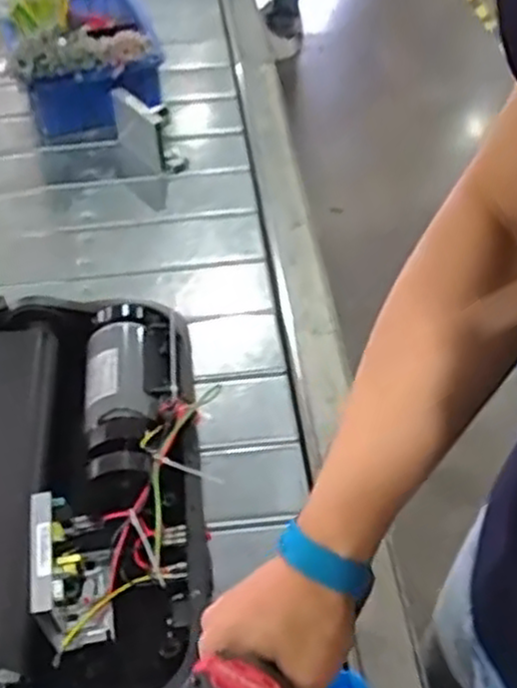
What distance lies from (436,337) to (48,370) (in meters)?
0.54

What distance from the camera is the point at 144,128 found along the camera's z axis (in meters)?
1.15

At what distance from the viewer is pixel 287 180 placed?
1.15 m

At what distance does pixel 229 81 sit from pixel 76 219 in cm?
39.7

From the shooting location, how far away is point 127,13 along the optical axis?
1386mm

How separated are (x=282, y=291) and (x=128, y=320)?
0.743ft

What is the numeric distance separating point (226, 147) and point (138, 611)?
0.77 metres

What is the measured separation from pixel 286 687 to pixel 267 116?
1036 mm

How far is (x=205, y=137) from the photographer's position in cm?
121.0

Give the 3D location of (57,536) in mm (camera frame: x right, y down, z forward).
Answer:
(-168, 160, 607)

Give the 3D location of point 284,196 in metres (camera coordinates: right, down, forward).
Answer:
(0.034, -0.190, 1.120)

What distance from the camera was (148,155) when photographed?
3.826 ft

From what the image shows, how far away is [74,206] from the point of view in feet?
3.65

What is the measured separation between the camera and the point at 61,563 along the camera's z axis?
0.59 metres

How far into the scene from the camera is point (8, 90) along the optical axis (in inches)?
51.32

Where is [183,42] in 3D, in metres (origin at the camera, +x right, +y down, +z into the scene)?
(-0.140, -0.520, 1.520)

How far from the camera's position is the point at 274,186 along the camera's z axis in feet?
3.73
